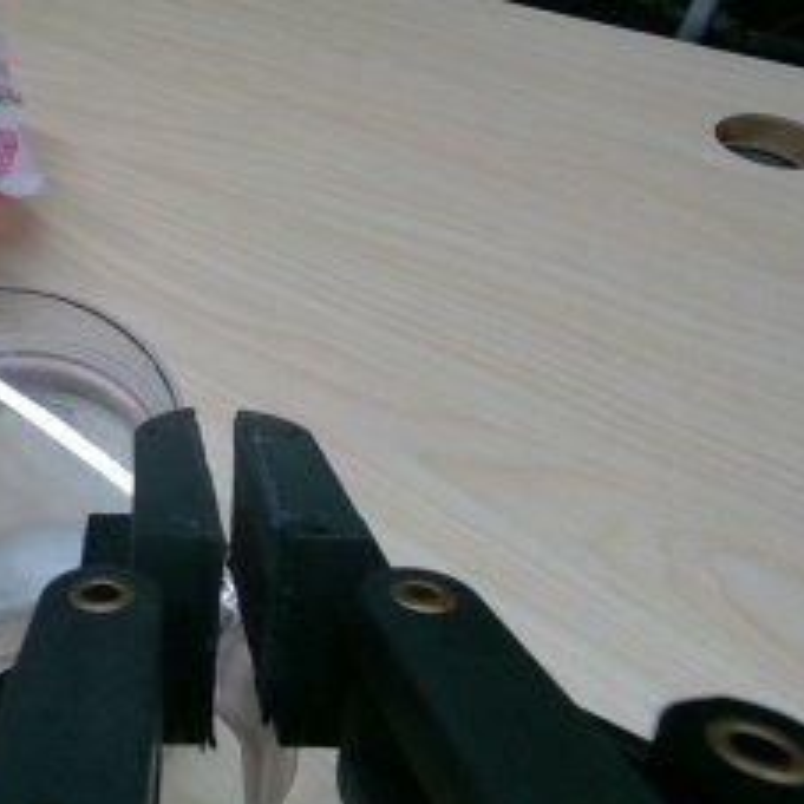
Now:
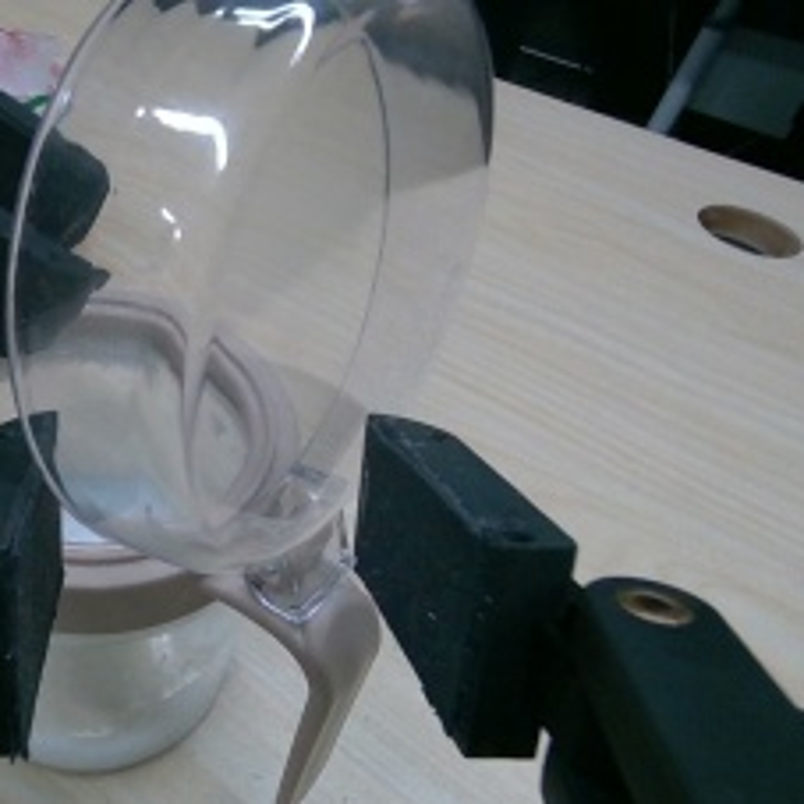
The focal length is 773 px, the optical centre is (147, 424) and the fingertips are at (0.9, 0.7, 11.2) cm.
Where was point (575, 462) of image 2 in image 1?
[570, 427]
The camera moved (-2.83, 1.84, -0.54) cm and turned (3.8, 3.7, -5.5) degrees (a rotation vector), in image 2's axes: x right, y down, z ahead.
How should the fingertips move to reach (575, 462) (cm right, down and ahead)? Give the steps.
In image 1: (570, 427)
Lens distortion: small
Without the rotation = (570, 427) rotated by (-3.8, -3.7, 5.5) degrees = (504, 514)
Shift in x = 504 - 575 = -71 px
Pixels from centre = 504 - 147 = 357 px
Depth = (focal length · move right - pixels from centre · move ahead) / shift = (773 · (-2.83) - 357 · (-0.54)) / (-71) = (-2187.59 - (-192.78)) / (-71) = -1994.81 / (-71) = 28.1 cm
Right of the camera = (x - centre x) · depth / focal length = (575 - 147) · 28.1 / 773 = 15.6 cm
Down from the camera = (y - centre y) · depth / focal length = (462 - 424) · 28.1 / 773 = 1.4 cm
Offset = (right, down, depth) - fingertips = (15.6, 1.4, 28.1) - (0.9, 0.7, 11.2) = (14.7, 0.7, 16.9) cm
Between the fingers? no
